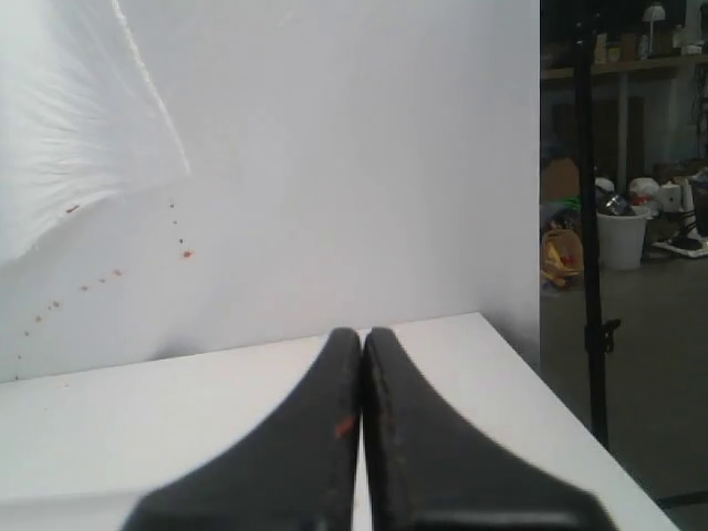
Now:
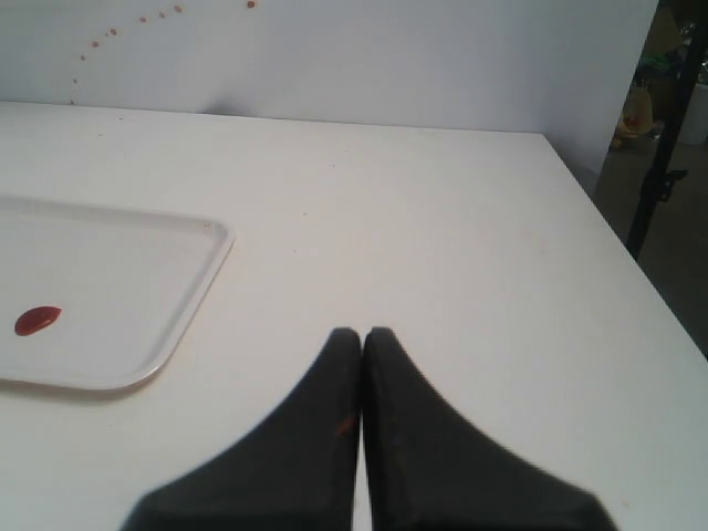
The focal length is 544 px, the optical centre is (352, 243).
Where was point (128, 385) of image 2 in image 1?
out of view
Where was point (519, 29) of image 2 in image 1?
[429, 230]
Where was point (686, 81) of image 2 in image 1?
[589, 240]
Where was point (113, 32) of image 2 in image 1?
[55, 305]
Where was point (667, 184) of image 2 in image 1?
[607, 335]
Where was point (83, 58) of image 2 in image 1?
[27, 333]
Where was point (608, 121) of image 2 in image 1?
[532, 290]
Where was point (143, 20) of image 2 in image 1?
[84, 288]
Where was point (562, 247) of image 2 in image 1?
[520, 433]
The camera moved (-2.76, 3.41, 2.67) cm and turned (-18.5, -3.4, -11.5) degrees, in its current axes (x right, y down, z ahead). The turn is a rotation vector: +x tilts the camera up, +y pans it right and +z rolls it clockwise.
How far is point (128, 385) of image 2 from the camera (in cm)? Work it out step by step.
Match in image 1: out of view, so can't triangulate
Depth ≈ 32.1 cm
